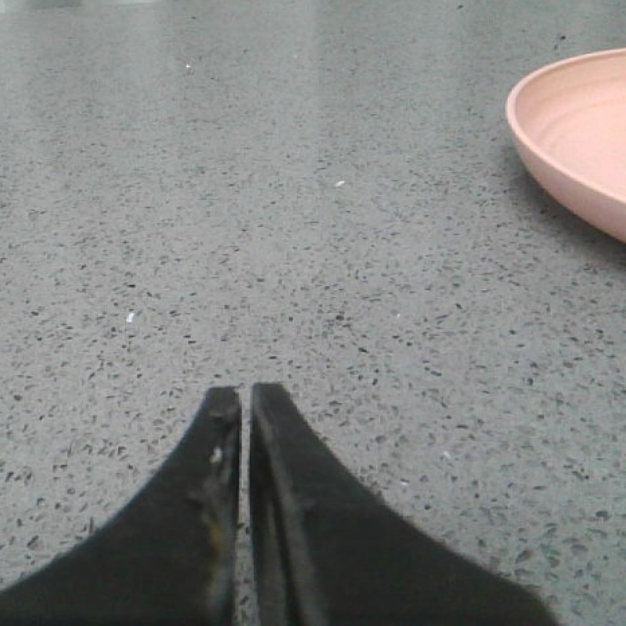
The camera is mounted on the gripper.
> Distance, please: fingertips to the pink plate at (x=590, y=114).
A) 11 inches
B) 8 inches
A
